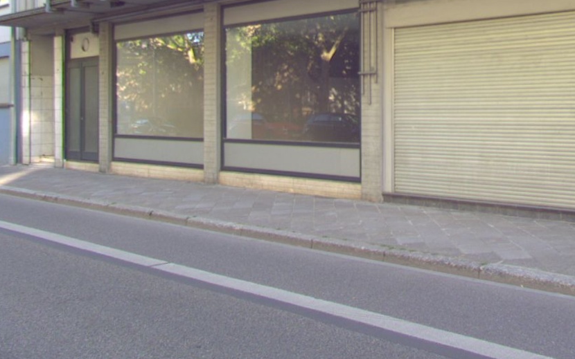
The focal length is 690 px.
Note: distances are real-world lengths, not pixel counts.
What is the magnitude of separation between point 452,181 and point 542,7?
8.63 ft

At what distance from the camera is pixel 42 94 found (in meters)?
19.2

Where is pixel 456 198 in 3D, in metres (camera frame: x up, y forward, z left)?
(-0.27, 9.58, -2.37)

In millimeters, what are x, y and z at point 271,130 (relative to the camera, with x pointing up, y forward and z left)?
(1350, 19476, 434)

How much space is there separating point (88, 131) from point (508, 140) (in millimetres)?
11121

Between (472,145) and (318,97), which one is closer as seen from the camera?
(472,145)

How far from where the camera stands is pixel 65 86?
17.6 meters

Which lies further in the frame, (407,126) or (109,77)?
(109,77)

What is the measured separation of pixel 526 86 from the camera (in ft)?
28.4

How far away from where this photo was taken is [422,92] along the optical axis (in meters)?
9.81

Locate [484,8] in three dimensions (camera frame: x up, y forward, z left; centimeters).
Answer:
(223, 896, -266)

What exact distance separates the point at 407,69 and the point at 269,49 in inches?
386

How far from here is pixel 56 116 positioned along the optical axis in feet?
58.4

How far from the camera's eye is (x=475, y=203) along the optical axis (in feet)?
30.3

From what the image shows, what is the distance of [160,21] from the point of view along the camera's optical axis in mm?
14511

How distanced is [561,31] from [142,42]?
1080 cm

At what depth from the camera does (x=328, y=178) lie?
11.2 metres

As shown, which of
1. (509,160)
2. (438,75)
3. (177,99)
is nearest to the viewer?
(509,160)

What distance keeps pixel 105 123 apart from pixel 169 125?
1.63 metres

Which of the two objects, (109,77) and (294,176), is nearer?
(294,176)

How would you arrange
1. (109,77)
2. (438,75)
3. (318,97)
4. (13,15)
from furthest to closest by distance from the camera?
(318,97) → (13,15) → (109,77) → (438,75)

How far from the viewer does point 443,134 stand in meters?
9.65

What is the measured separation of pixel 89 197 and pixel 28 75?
7704mm
